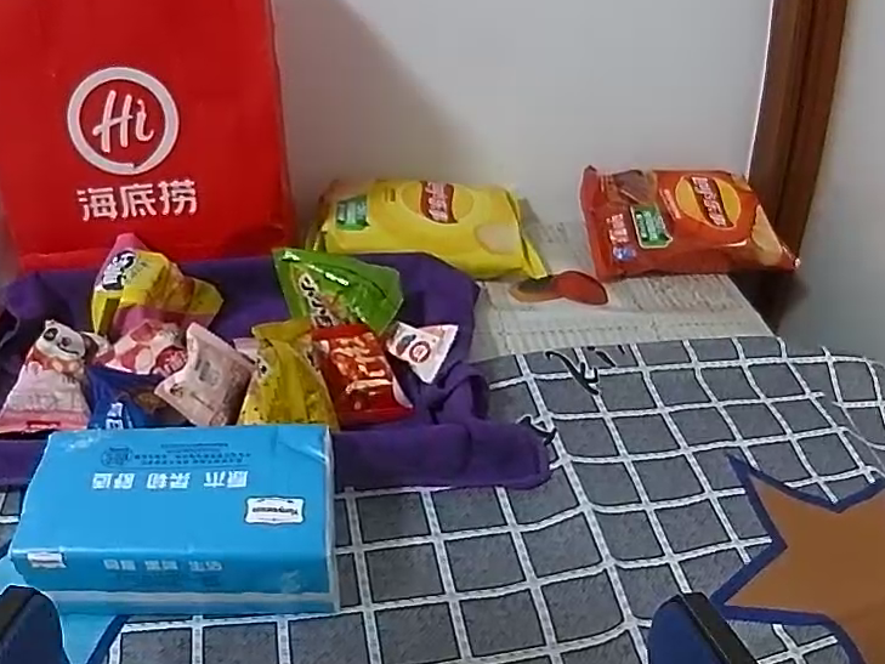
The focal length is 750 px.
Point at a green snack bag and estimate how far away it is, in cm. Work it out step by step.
Position in the image: (324, 288)
Edges: (280, 281), (400, 302)
Size in the image = √((400 - 280)² + (302 - 281)²) = 122 px
True size ≈ 8.3 cm
Distance from the camera = focal length × true size / size in the image = 750 × 8.3 / 122 = 51.0 cm
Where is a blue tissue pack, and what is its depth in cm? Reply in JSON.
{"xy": [148, 523], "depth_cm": 33.5}
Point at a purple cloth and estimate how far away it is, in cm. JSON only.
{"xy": [446, 446], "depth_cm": 41.0}
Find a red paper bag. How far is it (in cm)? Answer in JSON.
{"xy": [122, 74], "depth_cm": 47.6}
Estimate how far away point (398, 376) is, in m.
0.482
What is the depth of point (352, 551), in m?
0.393
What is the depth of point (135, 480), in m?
0.354
